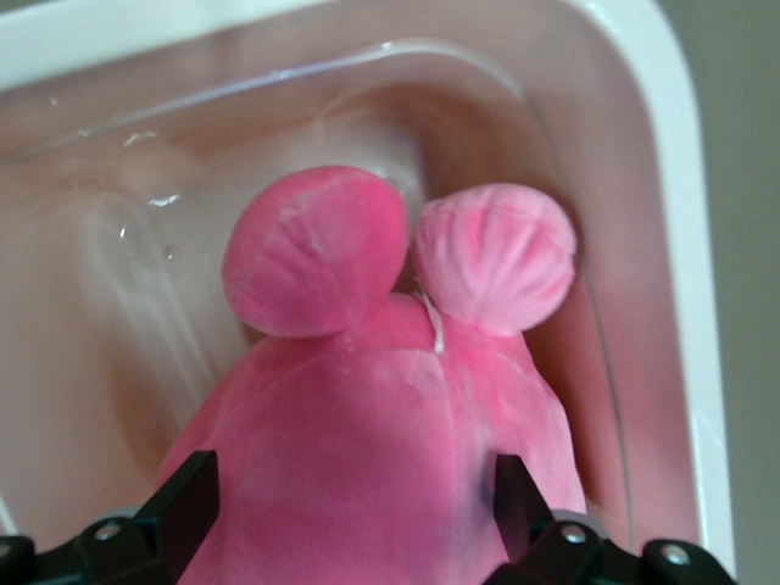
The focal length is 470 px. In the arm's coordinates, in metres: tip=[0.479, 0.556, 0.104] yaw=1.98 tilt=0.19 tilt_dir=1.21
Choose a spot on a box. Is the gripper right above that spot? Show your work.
Box: at (683, 244)
Spot straight below the gripper: (362, 466)
Gap right in the picture ≈ 0.082 m
Gap up in the picture ≈ 0.080 m
Picture right, in the arm's axes = (cos(yaw), sin(yaw)) = (cos(1.98), sin(1.98)) = (-0.398, 0.917)
Picture up, in the arm's axes = (-sin(yaw), cos(yaw)) = (-0.917, -0.398)
Move = gap right × picture right + gap up × picture up = 0.082 × (-0.398, 0.917) + 0.080 × (-0.917, -0.398) = (-0.106, 0.043) m
Target = tip + move = (0.479, 0.556) + (-0.106, 0.043) = (0.373, 0.599) m
Distance to move = √((-0.106)² + 0.043²) = 0.114 m
Lined up (within 0.02 m)? 0.114 ≥ 0.02, so no
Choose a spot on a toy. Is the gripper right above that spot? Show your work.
Toy: at (379, 416)
Spot straight below the gripper: (362, 466)
Gap right in the picture ≈ 0.005 m
Gap up in the picture ≈ 0.024 m
Picture right, in the arm's axes = (cos(yaw), sin(yaw)) = (cos(1.98), sin(1.98)) = (-0.398, 0.917)
Picture up, in the arm's axes = (-sin(yaw), cos(yaw)) = (-0.917, -0.398)
Move = gap right × picture right + gap up × picture up = 0.005 × (-0.398, 0.917) + 0.024 × (-0.917, -0.398) = (-0.024, -0.005) m
Target = tip + move = (0.479, 0.556) + (-0.024, -0.005) = (0.455, 0.551) m
Distance to move = √((-0.024)² + (-0.005)²) = 0.025 m
Lined up (within 0.02 m)? 0.025 ≥ 0.02, so no
